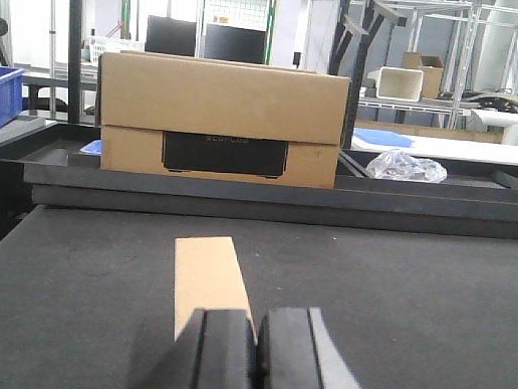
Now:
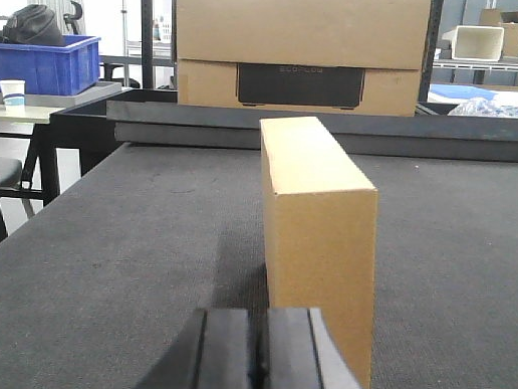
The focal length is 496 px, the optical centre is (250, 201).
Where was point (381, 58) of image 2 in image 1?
[303, 132]
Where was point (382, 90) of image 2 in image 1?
[304, 162]
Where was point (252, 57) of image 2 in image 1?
[179, 126]
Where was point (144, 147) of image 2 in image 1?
[63, 210]
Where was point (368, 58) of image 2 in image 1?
[291, 132]
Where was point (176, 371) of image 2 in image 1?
on the gripper
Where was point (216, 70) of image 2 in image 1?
[142, 137]
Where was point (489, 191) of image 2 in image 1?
[398, 271]
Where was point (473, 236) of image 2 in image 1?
[380, 331]
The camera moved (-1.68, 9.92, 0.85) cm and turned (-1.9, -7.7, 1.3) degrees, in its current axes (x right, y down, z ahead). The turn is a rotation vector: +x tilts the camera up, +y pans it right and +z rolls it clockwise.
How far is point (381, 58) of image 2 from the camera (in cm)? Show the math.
In image 1: (303, 132)
Lens distortion: small
Without the rotation = (303, 132) rotated by (1.9, 7.7, -1.3) degrees = (370, 111)
Disparity in y = 111 − 58 = 53 px
Pixels from centre = 111 − 201 = -90 px
Depth = (focal length × move down − pixels from centre × move ahead) ÷ disparity = (496 × 9.92 − (-90) × 0.85) ÷ 53 = (4920.32 − (-76.5)) ÷ 53 = 4996.82 ÷ 53 = 94.3 cm
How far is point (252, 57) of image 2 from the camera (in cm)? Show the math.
In image 1: (179, 126)
Lens distortion: small
Without the rotation = (179, 126) rotated by (1.9, 7.7, -1.3) degrees = (244, 111)
Disparity in y = 111 − 57 = 54 px
Pixels from centre = 111 − 201 = -90 px
Depth = (focal length × move down − pixels from centre × move ahead) ÷ disparity = (496 × 9.92 − (-90) × 0.85) ÷ 54 = (4920.32 − (-76.5)) ÷ 54 = 4996.82 ÷ 54 = 92.5 cm
